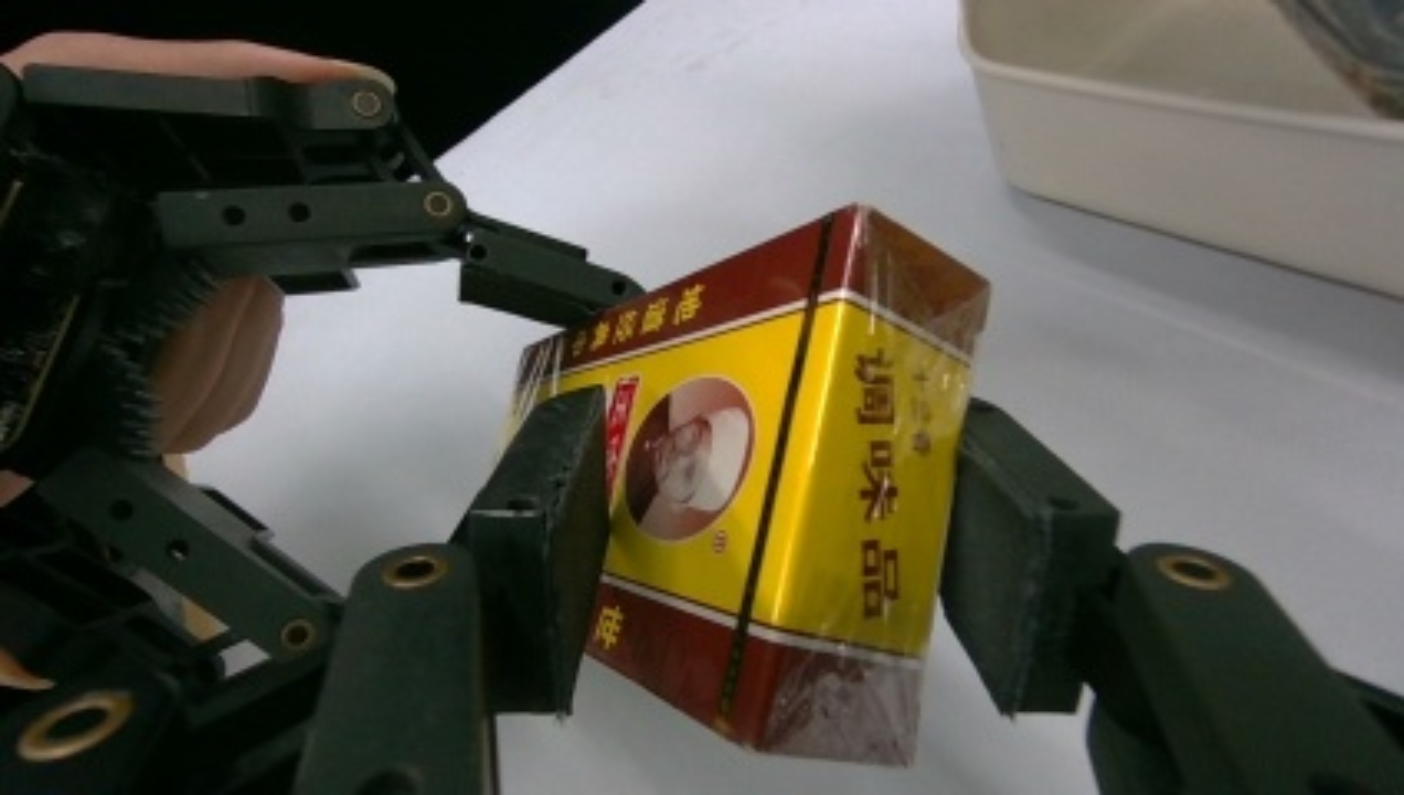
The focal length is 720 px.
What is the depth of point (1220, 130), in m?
0.153
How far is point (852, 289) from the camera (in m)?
0.084
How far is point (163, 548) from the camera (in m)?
0.112
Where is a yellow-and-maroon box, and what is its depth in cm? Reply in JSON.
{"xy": [783, 369], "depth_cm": 8.9}
